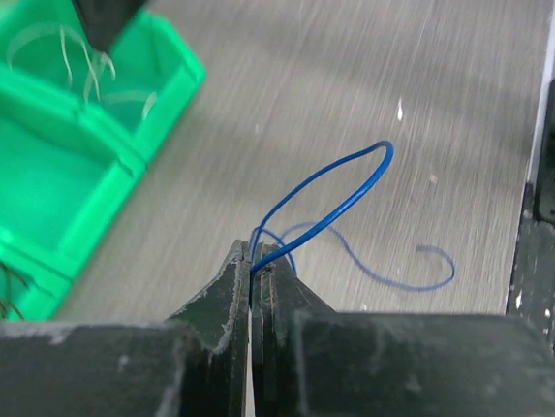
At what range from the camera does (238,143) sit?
44.1 centimetres

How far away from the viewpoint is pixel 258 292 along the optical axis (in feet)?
0.32

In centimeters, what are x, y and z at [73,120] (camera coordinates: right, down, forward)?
(-17.3, -7.4, 34.6)

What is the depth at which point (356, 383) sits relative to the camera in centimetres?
3.2

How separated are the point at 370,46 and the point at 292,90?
122mm

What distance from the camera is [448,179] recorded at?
45.0cm

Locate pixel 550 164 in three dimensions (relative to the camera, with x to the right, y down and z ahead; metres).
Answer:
(0.297, -0.048, 0.458)

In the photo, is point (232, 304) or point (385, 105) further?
point (385, 105)

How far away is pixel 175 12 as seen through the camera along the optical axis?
1.635ft

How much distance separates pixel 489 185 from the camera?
0.45 metres

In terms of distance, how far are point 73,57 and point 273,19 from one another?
0.24 metres

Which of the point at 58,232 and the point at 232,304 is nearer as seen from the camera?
the point at 232,304

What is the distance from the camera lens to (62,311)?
363 millimetres

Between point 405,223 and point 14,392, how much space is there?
42.3 centimetres

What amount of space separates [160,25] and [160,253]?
0.22m

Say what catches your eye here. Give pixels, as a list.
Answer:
- blue cable [348,205]

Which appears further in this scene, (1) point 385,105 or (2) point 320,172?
(1) point 385,105

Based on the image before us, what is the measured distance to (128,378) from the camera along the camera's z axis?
0.03 metres
